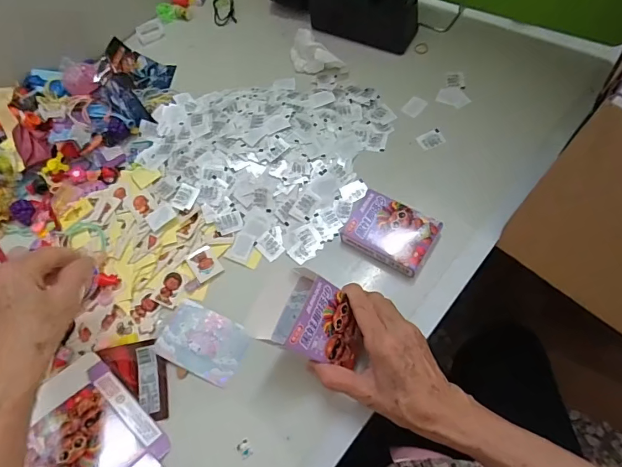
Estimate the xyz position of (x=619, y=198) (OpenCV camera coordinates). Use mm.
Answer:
(298, -34, 402)

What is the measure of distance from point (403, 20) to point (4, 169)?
55.7 cm

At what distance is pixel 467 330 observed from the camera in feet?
3.306

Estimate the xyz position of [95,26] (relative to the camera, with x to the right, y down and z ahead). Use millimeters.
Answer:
(-368, -353, 719)

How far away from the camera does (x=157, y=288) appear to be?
0.468 m

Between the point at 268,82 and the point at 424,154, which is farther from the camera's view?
the point at 268,82

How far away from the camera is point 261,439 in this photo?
1.324 ft

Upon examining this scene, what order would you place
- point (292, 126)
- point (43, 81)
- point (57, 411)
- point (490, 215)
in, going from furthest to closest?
point (43, 81)
point (292, 126)
point (490, 215)
point (57, 411)

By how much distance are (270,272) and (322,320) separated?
12.2cm

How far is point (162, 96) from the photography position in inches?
22.80

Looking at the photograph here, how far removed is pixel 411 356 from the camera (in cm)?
34.5

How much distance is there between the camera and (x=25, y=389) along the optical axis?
27.9cm

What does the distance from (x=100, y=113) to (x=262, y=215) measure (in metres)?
0.274

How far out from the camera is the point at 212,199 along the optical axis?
49.6 cm

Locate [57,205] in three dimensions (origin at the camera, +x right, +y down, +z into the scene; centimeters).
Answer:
(-31.5, -3.5, 52.3)

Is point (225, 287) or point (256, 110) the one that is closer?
point (225, 287)

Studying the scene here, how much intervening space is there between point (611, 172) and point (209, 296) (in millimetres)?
421

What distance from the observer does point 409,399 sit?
331 millimetres

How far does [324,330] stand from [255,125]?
0.905 ft

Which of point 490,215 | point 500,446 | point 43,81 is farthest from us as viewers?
point 43,81

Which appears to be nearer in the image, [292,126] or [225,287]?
[225,287]

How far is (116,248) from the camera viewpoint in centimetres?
48.0

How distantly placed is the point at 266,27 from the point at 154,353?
50.9 cm
